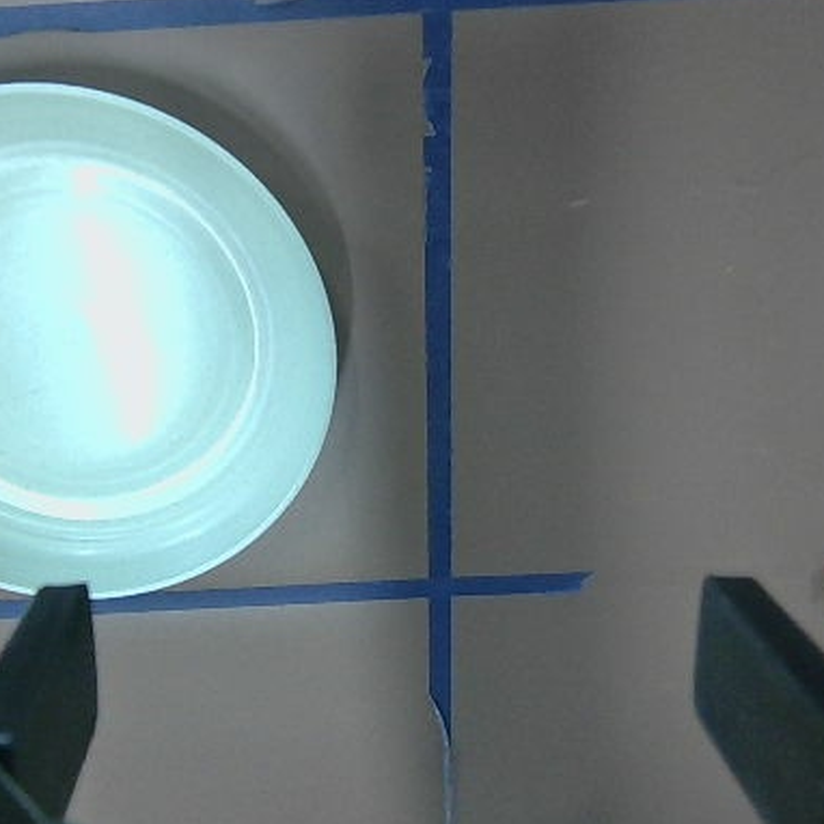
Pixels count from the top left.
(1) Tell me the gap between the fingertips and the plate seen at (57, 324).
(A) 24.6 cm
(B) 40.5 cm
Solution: (A) 24.6 cm
